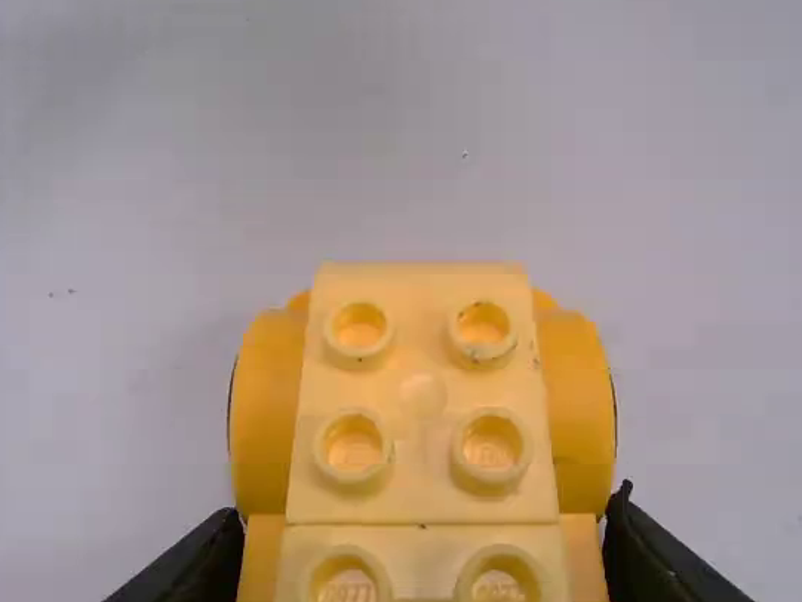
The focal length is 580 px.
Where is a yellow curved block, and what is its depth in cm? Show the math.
Pixel: (581, 421)
Edges: (568, 311), (593, 513)
Span in the image = √((593 - 568)² + (513 - 311)²) = 204 px
True span ≈ 3.1 cm
Depth = focal length × true span / span in the image = 580 × 3.1 / 204 = 8.8 cm
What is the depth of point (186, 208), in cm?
14.4
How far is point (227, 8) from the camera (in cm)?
19.0
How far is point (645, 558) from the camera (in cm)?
7.5
